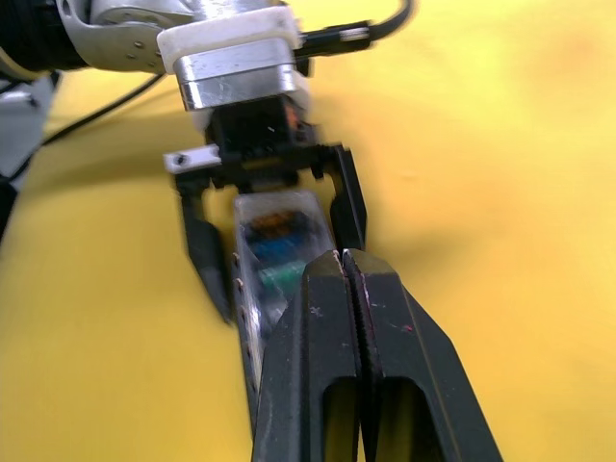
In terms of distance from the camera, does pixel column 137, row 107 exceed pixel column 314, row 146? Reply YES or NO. YES
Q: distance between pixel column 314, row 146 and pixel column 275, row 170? Approximately 26 mm
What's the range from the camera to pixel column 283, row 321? Approximately 69 mm
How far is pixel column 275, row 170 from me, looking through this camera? Approximately 197 mm
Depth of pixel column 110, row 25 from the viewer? Approximately 195 mm
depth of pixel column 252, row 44 Approximately 133 mm
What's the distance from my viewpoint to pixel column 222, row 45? Approximately 132 mm
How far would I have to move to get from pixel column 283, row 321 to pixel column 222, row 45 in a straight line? Approximately 107 mm
